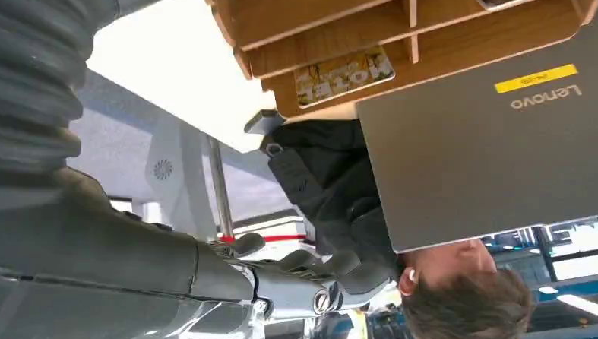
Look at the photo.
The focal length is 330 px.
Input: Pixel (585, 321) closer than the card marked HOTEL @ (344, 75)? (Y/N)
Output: N
